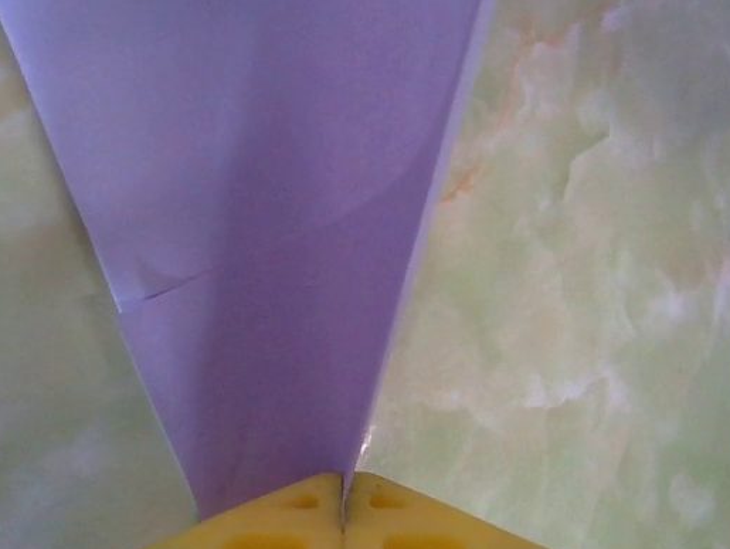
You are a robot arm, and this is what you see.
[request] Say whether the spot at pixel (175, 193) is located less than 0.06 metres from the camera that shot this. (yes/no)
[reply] No
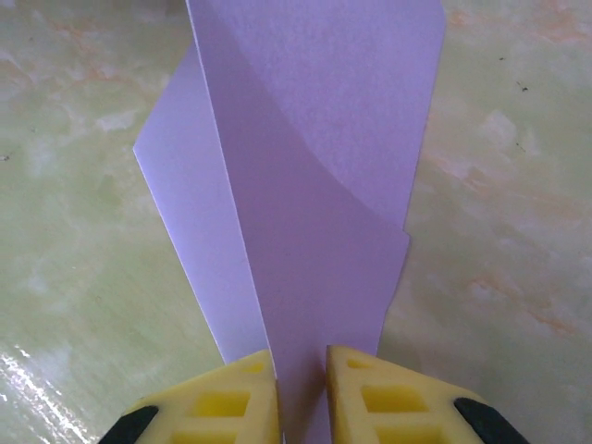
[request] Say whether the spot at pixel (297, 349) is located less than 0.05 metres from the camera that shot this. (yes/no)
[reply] No
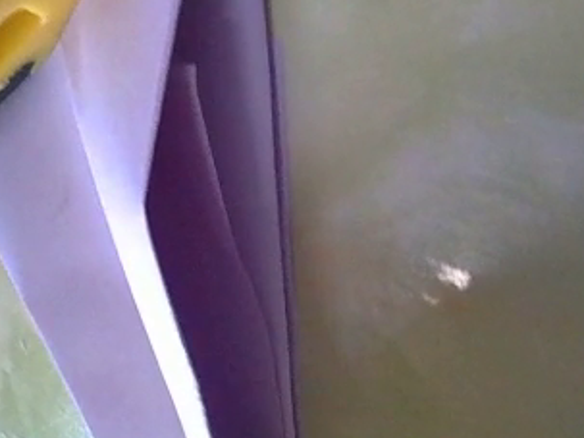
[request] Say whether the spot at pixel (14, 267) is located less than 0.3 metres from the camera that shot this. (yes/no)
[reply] Yes
